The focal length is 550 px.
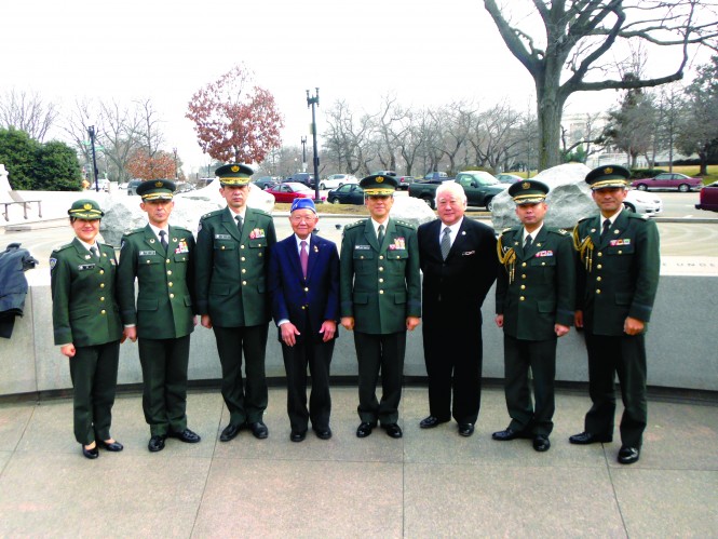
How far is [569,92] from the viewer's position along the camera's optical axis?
1841 cm

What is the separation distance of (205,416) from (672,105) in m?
54.1

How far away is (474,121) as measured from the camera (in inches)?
2331

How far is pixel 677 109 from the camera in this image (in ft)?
157

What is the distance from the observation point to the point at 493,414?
4293 mm

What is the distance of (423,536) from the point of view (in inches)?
112

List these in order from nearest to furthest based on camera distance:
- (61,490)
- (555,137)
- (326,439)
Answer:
1. (61,490)
2. (326,439)
3. (555,137)

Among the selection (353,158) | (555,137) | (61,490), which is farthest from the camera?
(353,158)

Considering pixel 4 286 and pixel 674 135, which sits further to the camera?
pixel 674 135

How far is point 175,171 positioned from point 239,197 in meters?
51.0

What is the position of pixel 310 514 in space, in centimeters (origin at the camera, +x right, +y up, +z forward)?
(-27, -135, 303)

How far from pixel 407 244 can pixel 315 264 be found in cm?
66

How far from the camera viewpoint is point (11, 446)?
387cm

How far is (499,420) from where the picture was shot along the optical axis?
4176 millimetres

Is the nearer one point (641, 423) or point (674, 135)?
point (641, 423)

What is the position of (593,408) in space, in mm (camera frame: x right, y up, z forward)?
(1589, -945, 3740)

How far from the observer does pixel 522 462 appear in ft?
11.6

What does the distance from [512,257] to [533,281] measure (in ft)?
0.71

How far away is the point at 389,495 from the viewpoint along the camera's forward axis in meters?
3.22

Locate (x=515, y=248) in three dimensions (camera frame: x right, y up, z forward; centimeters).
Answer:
(106, 14, 374)

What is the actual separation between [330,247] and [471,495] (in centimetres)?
183

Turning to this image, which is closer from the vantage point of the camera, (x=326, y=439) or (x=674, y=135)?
(x=326, y=439)

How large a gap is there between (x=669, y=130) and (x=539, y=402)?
53325mm
